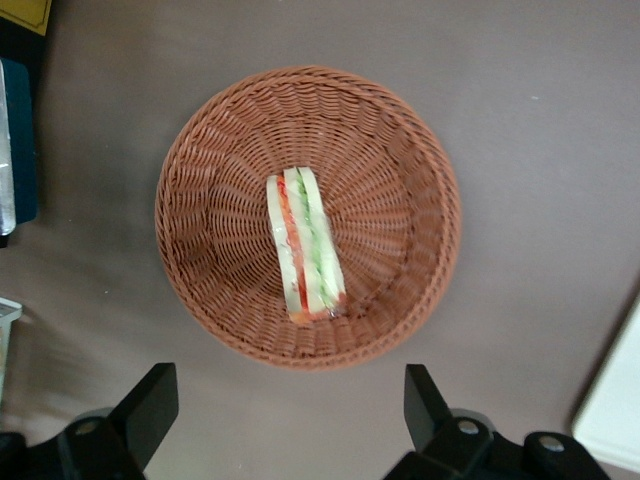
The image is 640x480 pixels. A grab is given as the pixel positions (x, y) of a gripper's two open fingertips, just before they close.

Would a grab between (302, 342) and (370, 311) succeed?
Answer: No

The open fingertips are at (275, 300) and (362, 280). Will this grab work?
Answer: Yes

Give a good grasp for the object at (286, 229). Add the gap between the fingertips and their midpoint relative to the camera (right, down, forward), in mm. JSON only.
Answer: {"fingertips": [[266, 278], [356, 252]], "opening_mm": 84, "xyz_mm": [-11, 18, 338]}

